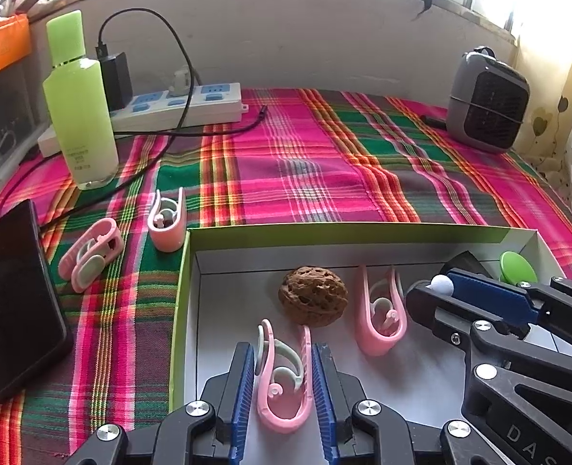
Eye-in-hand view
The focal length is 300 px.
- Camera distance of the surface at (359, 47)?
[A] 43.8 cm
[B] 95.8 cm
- [A]
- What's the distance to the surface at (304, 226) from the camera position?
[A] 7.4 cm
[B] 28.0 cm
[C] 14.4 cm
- [C]
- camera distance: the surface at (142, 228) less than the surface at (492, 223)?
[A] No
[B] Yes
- [B]
